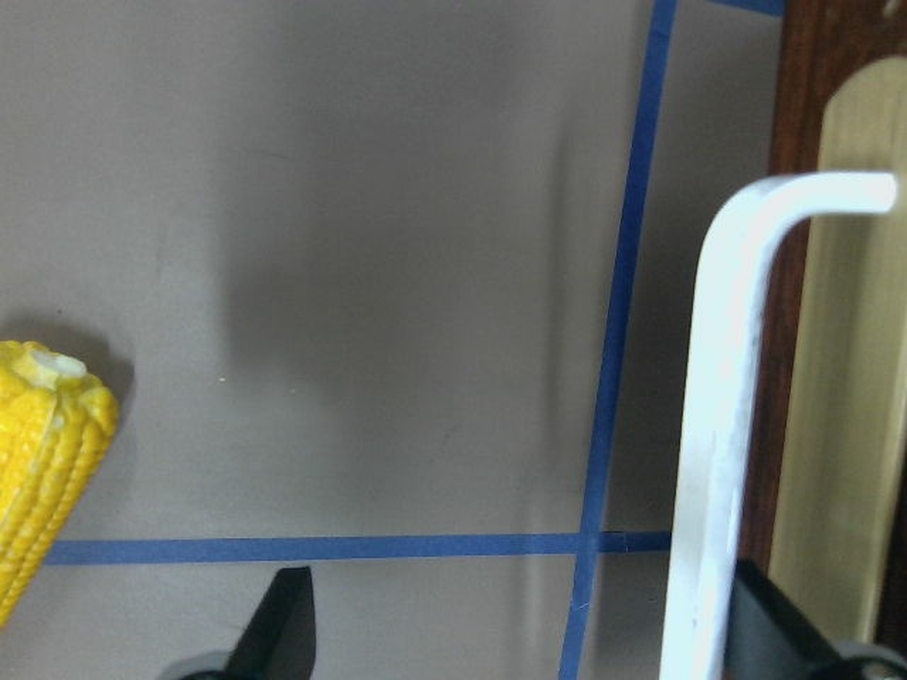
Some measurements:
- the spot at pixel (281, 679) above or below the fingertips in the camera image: below
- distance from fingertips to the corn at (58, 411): 14.2 centimetres
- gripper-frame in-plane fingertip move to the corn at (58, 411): left 13.3 centimetres; up 3.2 centimetres
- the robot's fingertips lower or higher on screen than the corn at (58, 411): lower
